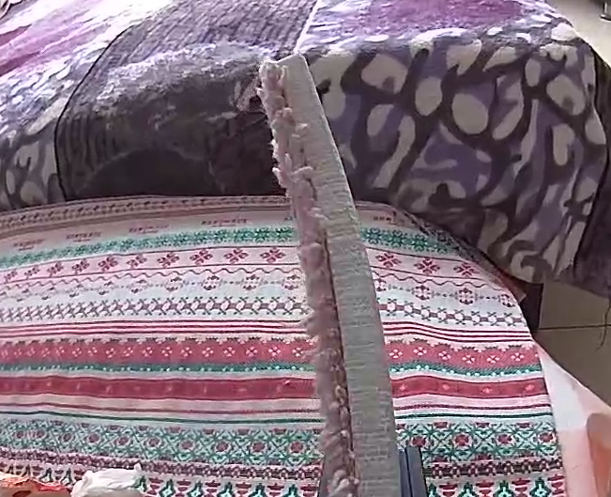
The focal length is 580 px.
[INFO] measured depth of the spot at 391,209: 496 mm
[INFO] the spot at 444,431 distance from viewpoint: 282 mm
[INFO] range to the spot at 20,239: 539 mm
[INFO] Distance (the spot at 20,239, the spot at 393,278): 379 mm
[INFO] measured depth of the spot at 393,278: 401 mm
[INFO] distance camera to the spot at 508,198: 474 mm
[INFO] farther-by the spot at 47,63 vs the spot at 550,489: 503 mm
